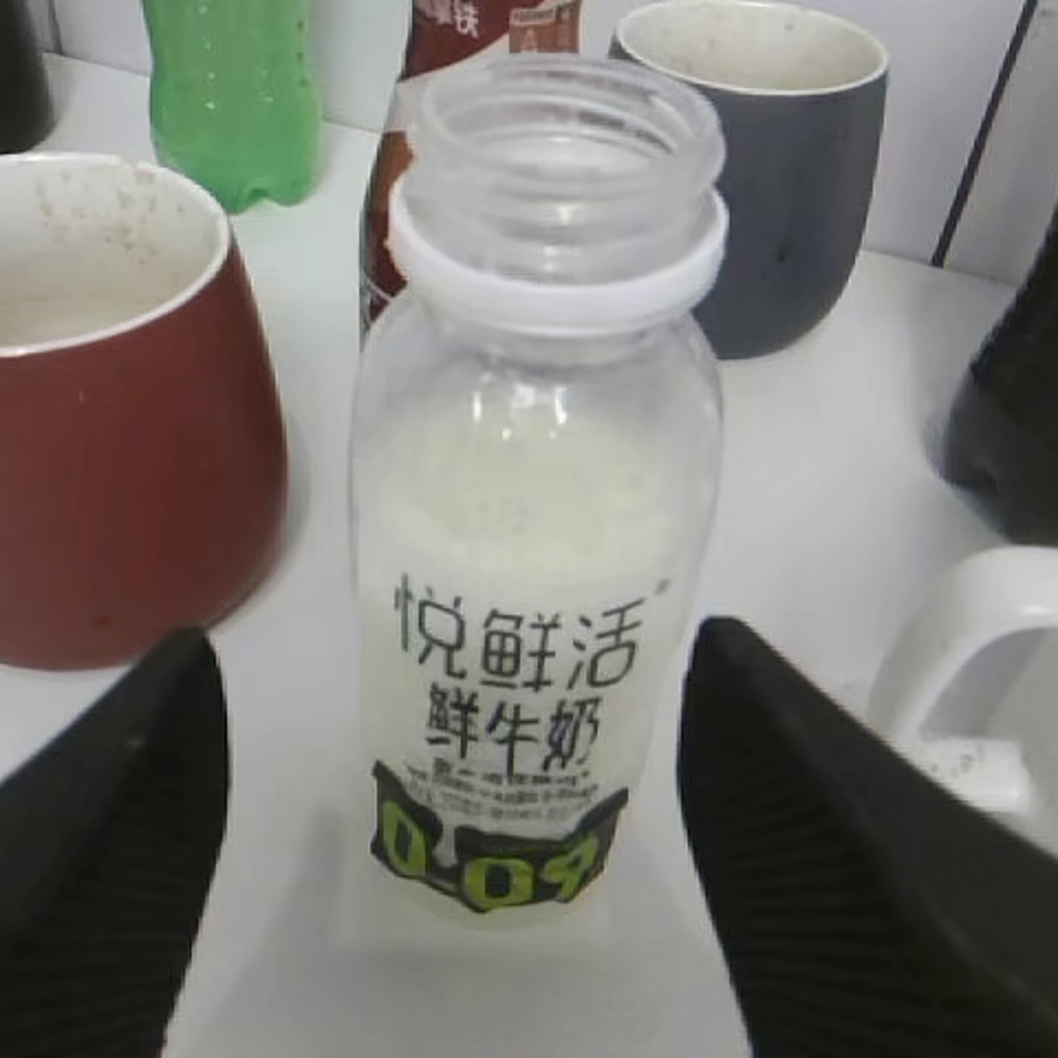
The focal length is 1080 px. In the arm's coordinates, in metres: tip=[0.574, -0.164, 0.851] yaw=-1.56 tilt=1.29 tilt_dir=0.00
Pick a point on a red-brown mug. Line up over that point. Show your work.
Red-brown mug: at (62, 274)
Going straight down, the gripper lands at: (437, 1048)
Error right in the picture ~ -0.088 m
Error up in the picture ~ 0.151 m
Picture right, in the arm's axes = (cos(yaw), sin(yaw)) = (cos(-1.56), sin(-1.56)) = (0.011, -1.000)
Picture up, in the arm's axes = (-sin(yaw), cos(yaw)) = (1.000, 0.011)
Move = error right * picture right + error up * picture up = -0.088 * (0.011, -1.000) + 0.151 * (1.000, 0.011) = (0.150, 0.090) m
Goal = tip + move = (0.574, -0.164) + (0.150, 0.090) = (0.724, -0.074) m
Distance to move = sqrt(0.150**2 + 0.090**2) = 0.175 m
Already lined up (within 0.02 m)? 0.175 >= 0.02, so no
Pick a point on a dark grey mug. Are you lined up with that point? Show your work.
Dark grey mug: at (792, 76)
Going straight down, the gripper lands at: (437, 1048)
Error right in the picture ~ 0.106 m
Error up in the picture ~ 0.258 m
Picture right, in the arm's axes = (cos(yaw), sin(yaw)) = (cos(-1.56), sin(-1.56)) = (0.011, -1.000)
Picture up, in the arm's axes = (-sin(yaw), cos(yaw)) = (1.000, 0.011)
Move = error right * picture right + error up * picture up = 0.106 * (0.011, -1.000) + 0.258 * (1.000, 0.011) = (0.259, -0.103) m
Goal = tip + move = (0.574, -0.164) + (0.259, -0.103) = (0.833, -0.267) m
Distance to move = sqrt(0.259**2 + (-0.103)**2) = 0.279 m
Lined up (within 0.02 m)? 0.279 >= 0.02, so no
